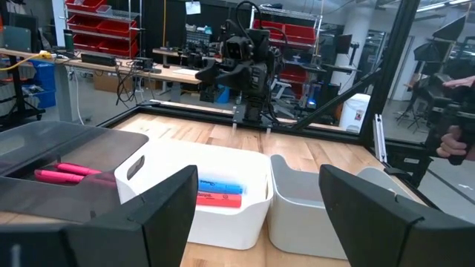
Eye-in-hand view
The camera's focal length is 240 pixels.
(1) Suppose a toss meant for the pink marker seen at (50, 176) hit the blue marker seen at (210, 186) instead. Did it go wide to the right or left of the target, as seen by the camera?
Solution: Right
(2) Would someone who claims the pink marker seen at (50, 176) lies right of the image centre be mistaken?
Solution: Yes
